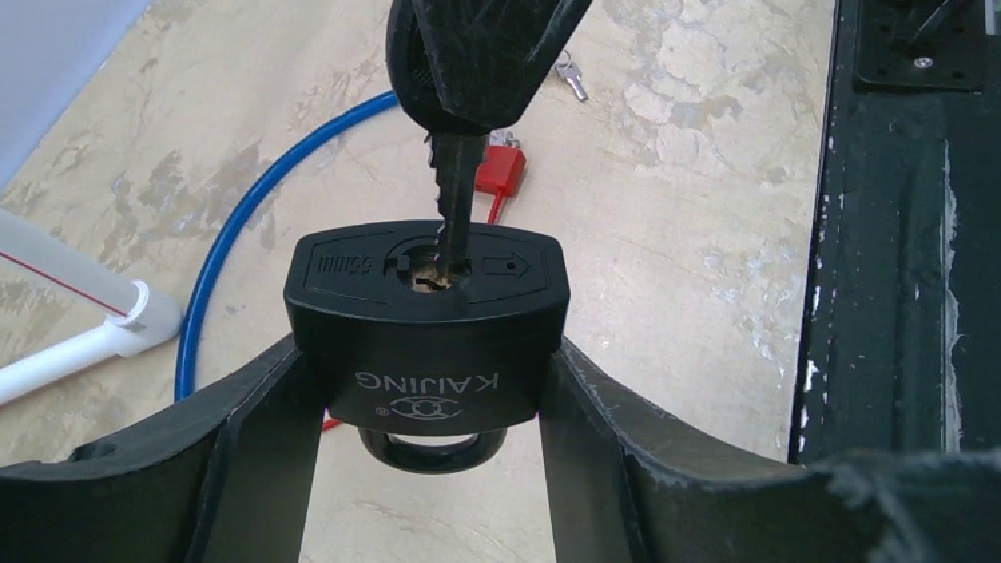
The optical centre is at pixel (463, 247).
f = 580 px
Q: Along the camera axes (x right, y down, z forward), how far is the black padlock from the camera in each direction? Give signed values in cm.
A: (-0.7, 1.2, 10.8)
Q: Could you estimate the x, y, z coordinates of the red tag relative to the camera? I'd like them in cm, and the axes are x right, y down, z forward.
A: (2.7, -5.3, 40.1)
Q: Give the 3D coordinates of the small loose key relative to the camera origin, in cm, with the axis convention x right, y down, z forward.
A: (8.3, -13.2, 44.9)
